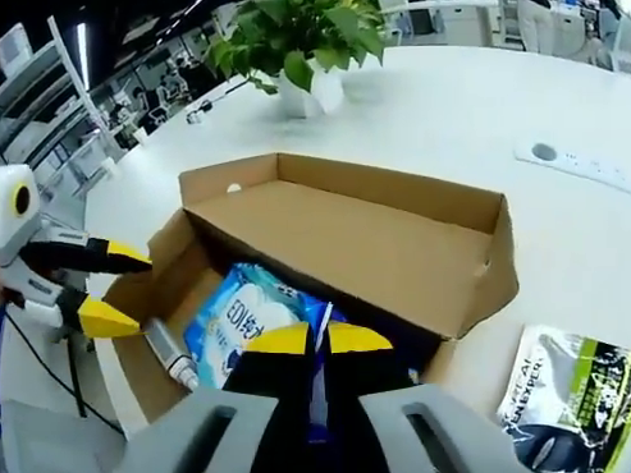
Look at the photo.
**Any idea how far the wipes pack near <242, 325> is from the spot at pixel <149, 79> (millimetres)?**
6740mm

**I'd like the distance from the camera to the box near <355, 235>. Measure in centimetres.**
22.1cm

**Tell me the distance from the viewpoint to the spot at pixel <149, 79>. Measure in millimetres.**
4508mm

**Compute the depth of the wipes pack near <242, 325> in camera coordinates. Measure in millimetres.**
172mm

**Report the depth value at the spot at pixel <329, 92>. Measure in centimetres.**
51.6cm

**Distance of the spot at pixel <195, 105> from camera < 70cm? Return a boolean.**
False

